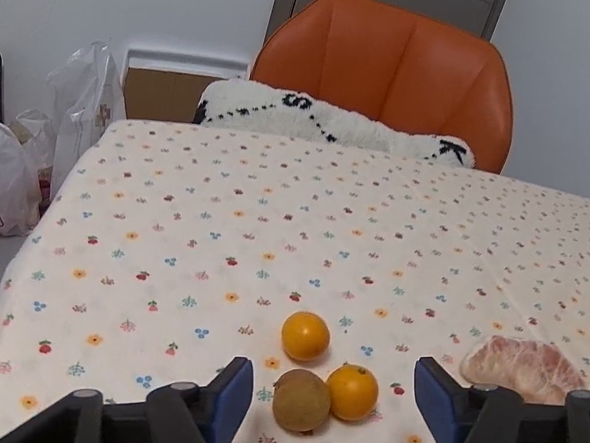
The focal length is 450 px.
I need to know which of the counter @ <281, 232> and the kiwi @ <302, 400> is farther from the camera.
counter
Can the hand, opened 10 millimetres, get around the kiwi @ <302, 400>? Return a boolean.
False
